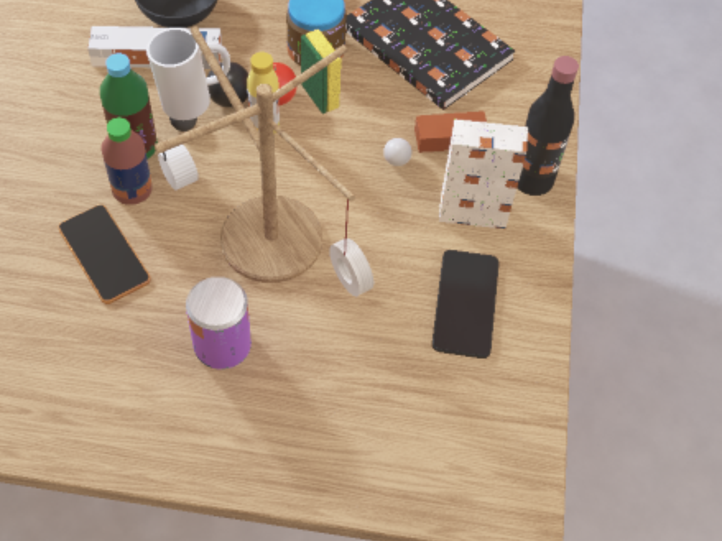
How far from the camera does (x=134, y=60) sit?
63.42 inches

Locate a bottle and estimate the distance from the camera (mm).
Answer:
(125, 163), 1413 mm

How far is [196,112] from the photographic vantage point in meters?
1.424

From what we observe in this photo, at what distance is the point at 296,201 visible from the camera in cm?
148.8

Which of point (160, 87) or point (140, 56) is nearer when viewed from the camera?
point (160, 87)

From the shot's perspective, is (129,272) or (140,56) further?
(140,56)

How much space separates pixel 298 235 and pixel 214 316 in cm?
22.7

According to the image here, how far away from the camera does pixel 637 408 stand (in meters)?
2.323

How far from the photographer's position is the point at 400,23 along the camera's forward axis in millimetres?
1670

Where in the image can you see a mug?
[183, 78]

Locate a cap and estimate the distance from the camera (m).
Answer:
(178, 166), 1.210 m

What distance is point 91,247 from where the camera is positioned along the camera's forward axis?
144.0 centimetres

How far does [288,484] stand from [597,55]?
1.915 m

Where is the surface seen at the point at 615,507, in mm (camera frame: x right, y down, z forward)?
(511, 476, 2203)

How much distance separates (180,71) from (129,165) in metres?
0.153

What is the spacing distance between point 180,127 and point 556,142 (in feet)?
1.728

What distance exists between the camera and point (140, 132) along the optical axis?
1.480m

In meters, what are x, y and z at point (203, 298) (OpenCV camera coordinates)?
(-0.189, 0.033, 1.287)

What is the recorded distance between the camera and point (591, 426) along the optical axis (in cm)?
229.5
